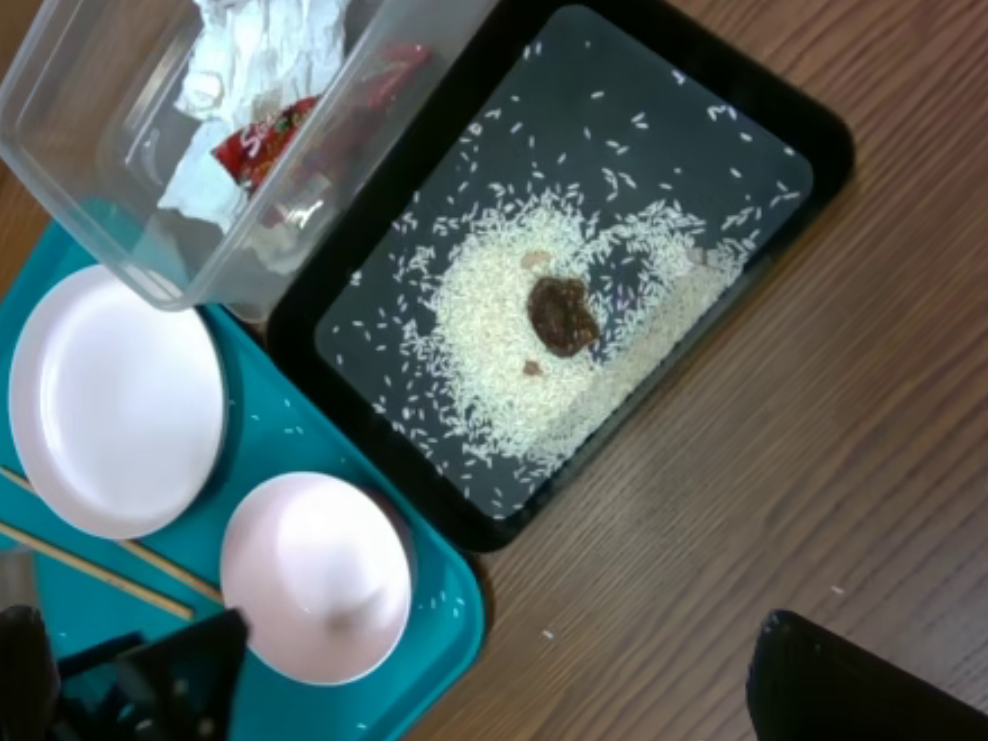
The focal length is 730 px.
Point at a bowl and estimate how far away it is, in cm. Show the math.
Position in the image: (317, 578)
Endpoints: (316, 474), (316, 683)
Apparent size = 683 - 474 = 209 px
True size ≈ 12.1 cm
Distance from the camera = focal length · true size / apparent size = 730 · 12.1 / 209 = 42.3 cm
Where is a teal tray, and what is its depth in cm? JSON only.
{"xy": [310, 733], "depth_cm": 46.7}
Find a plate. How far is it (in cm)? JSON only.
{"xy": [117, 382], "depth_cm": 51.5}
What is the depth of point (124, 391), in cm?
51.3
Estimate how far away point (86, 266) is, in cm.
52.4
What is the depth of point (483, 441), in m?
0.420
